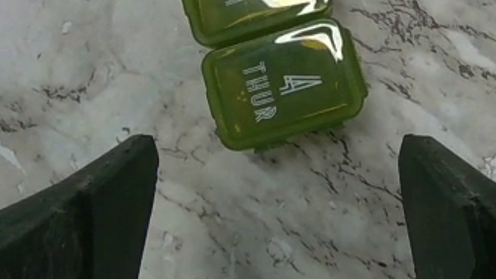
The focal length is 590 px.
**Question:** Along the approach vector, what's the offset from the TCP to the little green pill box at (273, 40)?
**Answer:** 1.0in.

